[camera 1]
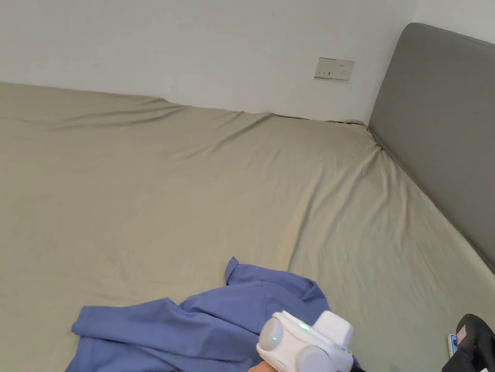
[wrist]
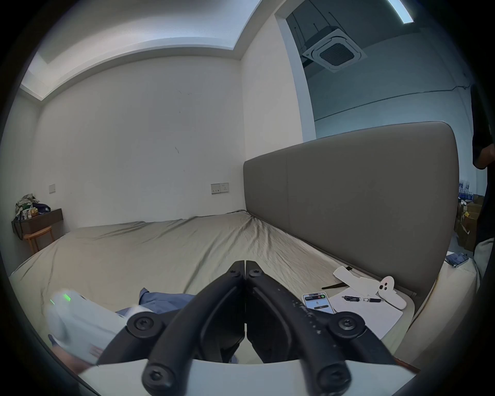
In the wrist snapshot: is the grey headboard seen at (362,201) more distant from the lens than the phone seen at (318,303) Yes.
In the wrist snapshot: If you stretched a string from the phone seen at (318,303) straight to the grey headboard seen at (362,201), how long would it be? 0.342 metres.
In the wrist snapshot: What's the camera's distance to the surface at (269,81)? 0.874 metres.
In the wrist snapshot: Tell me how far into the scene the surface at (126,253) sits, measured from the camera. 0.590 metres.
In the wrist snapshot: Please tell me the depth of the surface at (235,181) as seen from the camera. 1.456 metres.
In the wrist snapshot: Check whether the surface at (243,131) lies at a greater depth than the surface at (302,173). Yes.
